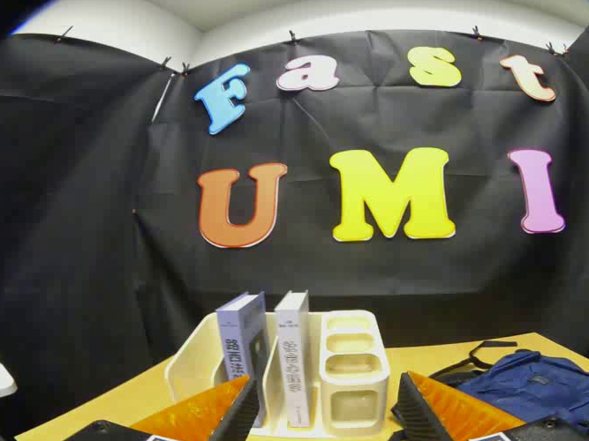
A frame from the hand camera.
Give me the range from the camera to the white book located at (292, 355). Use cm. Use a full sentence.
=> The distance between the lens and the white book located at (292, 355) is 34.8 cm.
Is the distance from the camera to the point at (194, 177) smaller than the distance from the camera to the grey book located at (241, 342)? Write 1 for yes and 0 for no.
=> 0
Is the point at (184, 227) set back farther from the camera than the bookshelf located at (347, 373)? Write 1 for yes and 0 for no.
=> 1
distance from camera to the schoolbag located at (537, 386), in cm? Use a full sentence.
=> The camera is separated from the schoolbag located at (537, 386) by 25.0 cm.
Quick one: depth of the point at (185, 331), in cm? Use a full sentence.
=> Relative to the camera, the point at (185, 331) sits at a depth of 82.7 cm.
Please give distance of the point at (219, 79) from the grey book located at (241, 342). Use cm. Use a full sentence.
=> The Euclidean distance from the point at (219, 79) to the grey book located at (241, 342) measures 109.3 cm.
